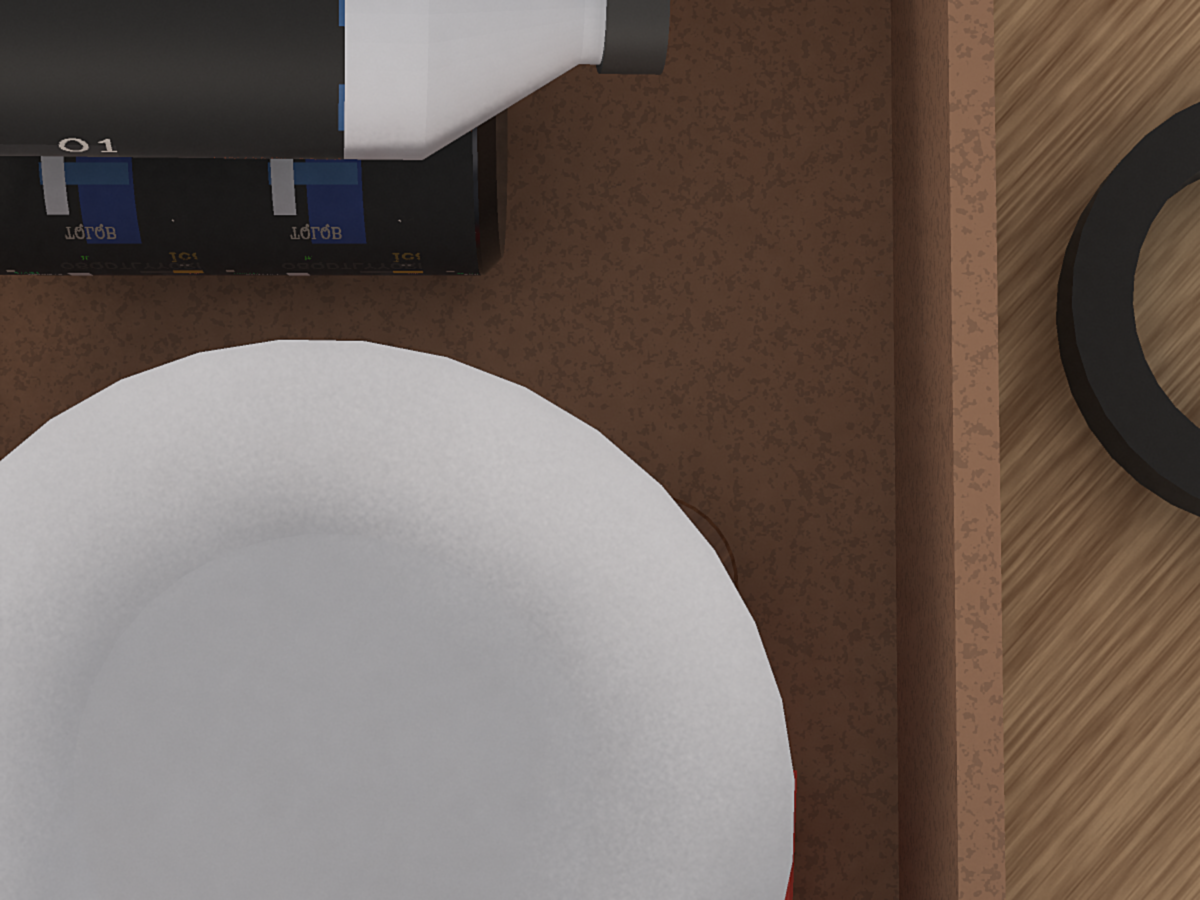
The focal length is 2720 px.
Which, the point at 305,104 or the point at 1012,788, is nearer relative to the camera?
the point at 305,104

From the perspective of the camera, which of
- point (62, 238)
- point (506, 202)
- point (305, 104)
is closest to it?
point (305, 104)

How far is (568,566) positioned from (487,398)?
3.8 cm

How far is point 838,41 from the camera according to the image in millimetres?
668

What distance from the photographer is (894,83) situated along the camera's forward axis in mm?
659

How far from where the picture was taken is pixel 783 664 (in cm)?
65.1

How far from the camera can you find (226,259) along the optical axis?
0.620 m

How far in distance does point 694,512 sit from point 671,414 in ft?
0.121

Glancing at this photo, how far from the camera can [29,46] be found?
53.2 centimetres

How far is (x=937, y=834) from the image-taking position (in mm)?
565

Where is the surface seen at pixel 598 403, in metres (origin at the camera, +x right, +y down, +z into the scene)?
(0.000, -0.011, 0.658)

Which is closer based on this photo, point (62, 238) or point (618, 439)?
point (62, 238)

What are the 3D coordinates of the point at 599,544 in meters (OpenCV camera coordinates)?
(0.000, 0.019, 0.545)

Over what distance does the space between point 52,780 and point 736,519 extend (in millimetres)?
180

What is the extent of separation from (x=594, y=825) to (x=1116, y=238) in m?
0.193

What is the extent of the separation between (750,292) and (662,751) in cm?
14.9

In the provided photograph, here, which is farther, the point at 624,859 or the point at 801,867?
the point at 801,867

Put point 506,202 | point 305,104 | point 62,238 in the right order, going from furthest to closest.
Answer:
1. point 506,202
2. point 62,238
3. point 305,104

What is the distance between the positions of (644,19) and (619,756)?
0.497ft

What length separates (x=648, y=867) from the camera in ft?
1.827

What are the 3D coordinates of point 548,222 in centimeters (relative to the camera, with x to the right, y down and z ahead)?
(-1.3, -5.5, 66.3)

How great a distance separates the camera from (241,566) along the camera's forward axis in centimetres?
55.8

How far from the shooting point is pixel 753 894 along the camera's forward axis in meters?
0.550
